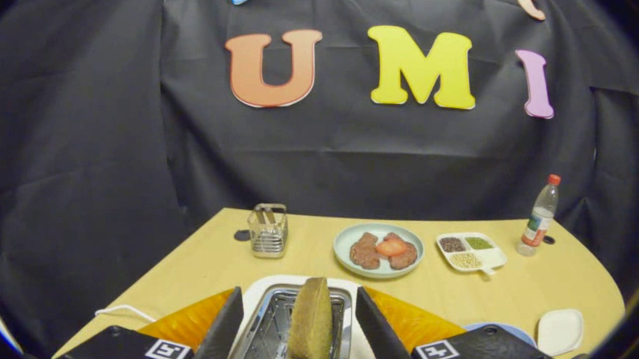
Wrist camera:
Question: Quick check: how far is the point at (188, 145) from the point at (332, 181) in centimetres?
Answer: 53.3 centimetres

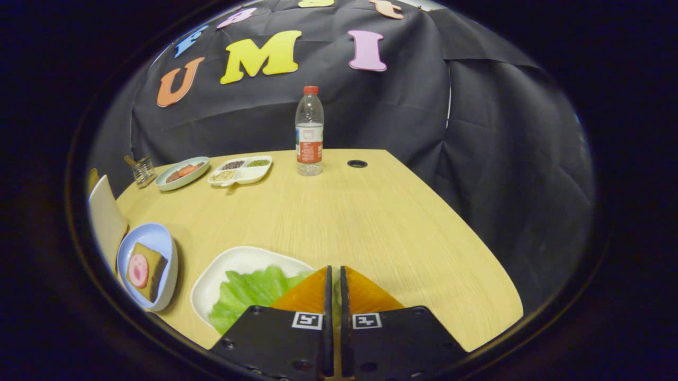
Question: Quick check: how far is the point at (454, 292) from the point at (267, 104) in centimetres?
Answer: 83.2 centimetres

